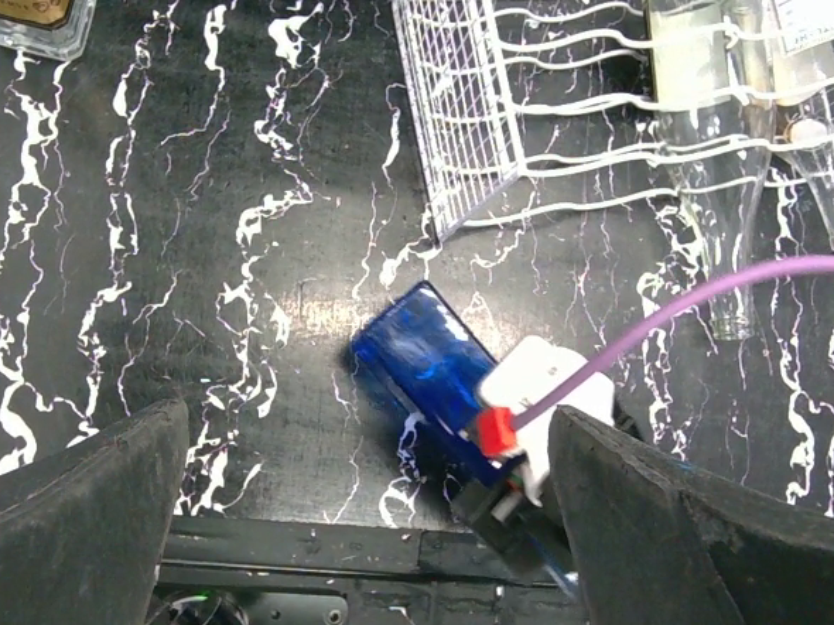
Is the bottle @ <30, 31> positioned less than 300 mm from the arm's fingertips? Yes or no? No.
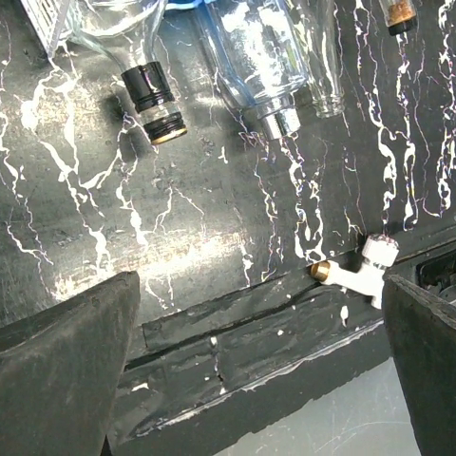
Is the bottle @ <246, 28> positioned less than 120 mm from the arm's fingertips? Yes or no? No.
